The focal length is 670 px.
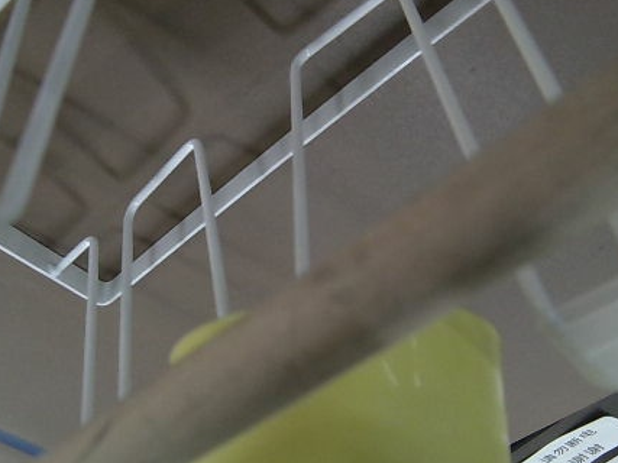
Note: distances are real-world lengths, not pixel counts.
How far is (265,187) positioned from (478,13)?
10.2cm

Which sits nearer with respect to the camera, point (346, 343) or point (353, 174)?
point (346, 343)

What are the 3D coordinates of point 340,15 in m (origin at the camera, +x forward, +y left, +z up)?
(0.231, -0.011, 0.073)

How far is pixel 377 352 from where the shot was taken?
7.8cm

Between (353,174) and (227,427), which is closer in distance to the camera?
(227,427)

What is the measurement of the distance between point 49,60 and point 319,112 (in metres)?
0.096

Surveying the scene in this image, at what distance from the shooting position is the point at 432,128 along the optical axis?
0.265 meters

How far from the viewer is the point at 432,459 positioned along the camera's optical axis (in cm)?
9.2

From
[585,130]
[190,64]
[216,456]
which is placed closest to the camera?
[585,130]

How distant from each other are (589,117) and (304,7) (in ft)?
0.582

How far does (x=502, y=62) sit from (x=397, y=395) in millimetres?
190

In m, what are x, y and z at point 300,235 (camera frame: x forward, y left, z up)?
(0.289, 0.004, -0.002)

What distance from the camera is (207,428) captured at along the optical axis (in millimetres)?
84

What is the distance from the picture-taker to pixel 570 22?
9.60 inches

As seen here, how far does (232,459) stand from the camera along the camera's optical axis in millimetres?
93

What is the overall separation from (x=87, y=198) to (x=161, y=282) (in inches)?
2.11

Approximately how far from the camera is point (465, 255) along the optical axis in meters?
0.070

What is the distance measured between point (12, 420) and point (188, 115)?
0.699ft

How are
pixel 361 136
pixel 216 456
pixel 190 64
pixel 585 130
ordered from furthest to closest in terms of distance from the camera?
pixel 361 136 → pixel 190 64 → pixel 216 456 → pixel 585 130

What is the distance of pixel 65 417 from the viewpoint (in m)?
0.356

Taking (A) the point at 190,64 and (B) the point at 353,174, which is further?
(B) the point at 353,174

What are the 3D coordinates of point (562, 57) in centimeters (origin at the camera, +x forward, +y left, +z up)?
(25.2, -9.3, 6.4)

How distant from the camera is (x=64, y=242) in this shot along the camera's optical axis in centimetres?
28.1
